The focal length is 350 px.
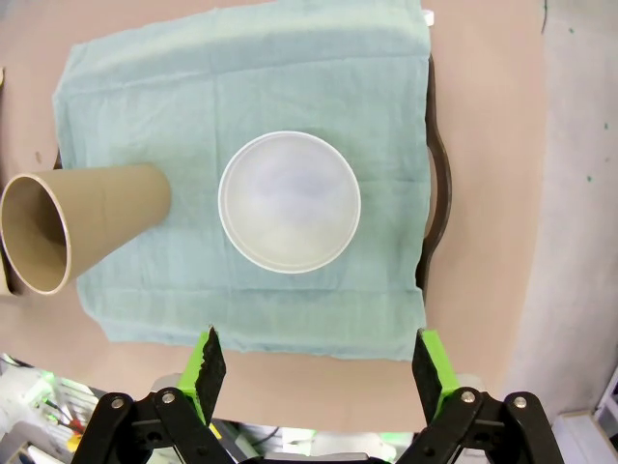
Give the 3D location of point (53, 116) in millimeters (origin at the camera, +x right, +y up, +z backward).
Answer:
(-318, 152, -335)

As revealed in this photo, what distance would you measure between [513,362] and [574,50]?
1.37 meters

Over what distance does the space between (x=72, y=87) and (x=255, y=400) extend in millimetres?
433

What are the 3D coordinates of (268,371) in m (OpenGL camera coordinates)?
(-0.048, -0.155, -0.391)

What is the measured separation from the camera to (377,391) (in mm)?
382

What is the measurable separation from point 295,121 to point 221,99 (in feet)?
0.24

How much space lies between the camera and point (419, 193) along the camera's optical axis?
0.30 metres

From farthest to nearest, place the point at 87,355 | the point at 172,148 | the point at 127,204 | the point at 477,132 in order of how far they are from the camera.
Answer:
the point at 87,355 → the point at 172,148 → the point at 477,132 → the point at 127,204

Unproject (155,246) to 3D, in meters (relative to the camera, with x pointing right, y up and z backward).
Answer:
(-0.167, -0.009, -0.357)

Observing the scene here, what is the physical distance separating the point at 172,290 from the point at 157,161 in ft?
0.47

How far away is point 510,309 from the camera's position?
33.5 centimetres

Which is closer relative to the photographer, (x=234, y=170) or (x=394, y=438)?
(x=234, y=170)

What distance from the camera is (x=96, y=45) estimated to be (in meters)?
0.30

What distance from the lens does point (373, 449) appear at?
0.55 m

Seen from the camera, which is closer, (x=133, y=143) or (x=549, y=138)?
(x=133, y=143)

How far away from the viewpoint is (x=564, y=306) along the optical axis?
1.25m

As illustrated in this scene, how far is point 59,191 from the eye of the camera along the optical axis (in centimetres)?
18.2

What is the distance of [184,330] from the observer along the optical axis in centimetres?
35.9

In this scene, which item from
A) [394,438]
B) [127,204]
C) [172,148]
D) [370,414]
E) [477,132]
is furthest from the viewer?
[394,438]

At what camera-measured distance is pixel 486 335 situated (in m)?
0.35

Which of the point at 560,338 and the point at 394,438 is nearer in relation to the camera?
the point at 394,438

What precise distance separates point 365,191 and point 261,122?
0.376ft

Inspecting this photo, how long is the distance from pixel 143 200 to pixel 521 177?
354 millimetres
